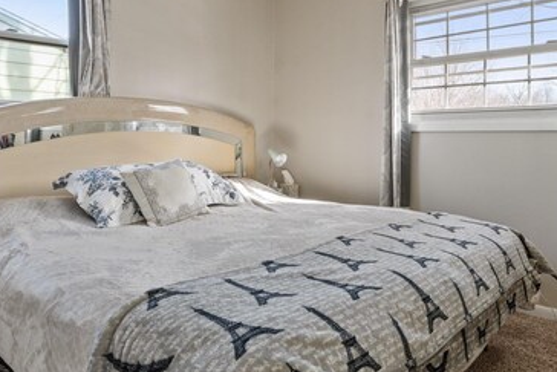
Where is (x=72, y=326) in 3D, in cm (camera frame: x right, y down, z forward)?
(-56, 38, 130)

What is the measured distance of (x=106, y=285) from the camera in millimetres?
1400

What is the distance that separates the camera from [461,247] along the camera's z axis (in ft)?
6.13

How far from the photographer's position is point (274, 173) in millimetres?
4072

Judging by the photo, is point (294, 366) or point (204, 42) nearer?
point (294, 366)

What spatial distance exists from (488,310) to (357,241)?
613mm

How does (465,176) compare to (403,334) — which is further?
(465,176)

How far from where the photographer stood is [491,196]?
9.74 feet

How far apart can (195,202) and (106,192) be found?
472 millimetres

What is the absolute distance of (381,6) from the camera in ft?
10.9

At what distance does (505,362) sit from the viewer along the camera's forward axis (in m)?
2.28

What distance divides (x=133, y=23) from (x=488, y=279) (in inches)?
103

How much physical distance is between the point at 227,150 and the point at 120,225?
144 cm

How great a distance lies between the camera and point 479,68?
3029 mm

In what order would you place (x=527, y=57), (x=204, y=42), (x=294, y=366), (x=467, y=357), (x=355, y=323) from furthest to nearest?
(x=204, y=42), (x=527, y=57), (x=467, y=357), (x=355, y=323), (x=294, y=366)

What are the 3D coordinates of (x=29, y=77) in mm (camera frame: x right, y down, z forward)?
(-1474, -649, 2648)

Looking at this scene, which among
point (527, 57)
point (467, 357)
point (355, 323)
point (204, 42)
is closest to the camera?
point (355, 323)

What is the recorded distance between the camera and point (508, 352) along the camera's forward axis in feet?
7.79

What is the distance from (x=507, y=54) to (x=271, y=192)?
1829mm

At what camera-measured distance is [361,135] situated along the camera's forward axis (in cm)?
357

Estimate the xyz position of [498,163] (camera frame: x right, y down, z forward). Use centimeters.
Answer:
(141, -16, 292)

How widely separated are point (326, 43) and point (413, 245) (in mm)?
2343

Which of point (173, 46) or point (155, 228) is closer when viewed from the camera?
point (155, 228)
